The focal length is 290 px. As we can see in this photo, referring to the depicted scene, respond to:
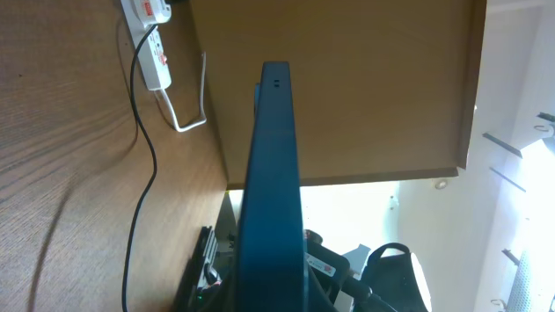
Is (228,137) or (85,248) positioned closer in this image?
(85,248)

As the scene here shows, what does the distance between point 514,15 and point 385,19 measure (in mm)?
2141

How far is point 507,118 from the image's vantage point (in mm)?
2424

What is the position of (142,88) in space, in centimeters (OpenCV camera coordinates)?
(-21.9, -10.9, 45.9)

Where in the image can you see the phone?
(272, 173)

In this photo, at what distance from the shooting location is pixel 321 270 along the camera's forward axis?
21.7 centimetres

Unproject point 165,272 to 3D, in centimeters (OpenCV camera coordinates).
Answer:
(-18.3, 19.2, 46.5)

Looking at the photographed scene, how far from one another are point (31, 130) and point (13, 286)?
0.424 ft

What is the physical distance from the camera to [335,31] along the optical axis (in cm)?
77.8

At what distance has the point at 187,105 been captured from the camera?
661mm

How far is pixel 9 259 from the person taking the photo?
0.220 meters

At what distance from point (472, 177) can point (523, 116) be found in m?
0.652

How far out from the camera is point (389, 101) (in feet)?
2.782

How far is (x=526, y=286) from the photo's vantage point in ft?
7.908

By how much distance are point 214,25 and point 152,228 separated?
0.592 m

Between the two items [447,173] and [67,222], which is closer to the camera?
[67,222]

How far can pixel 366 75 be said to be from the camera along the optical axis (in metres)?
0.820

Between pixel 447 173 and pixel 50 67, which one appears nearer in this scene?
pixel 50 67
